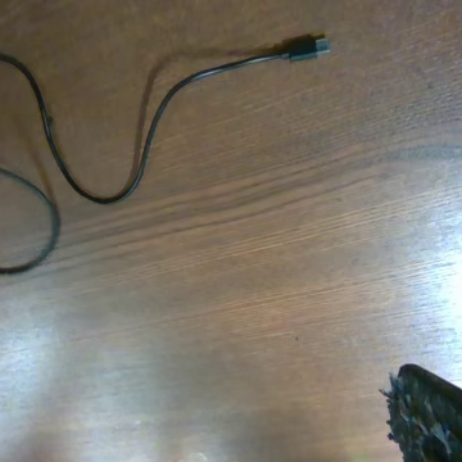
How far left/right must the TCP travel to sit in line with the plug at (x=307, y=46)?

Relative to the jaws, the side-to-side position of the plug at (x=307, y=46) is 0.064 m to the right.

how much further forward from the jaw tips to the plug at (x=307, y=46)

The along-axis distance from the fingertips to the plug at (x=307, y=46) works out to 0.195 m.

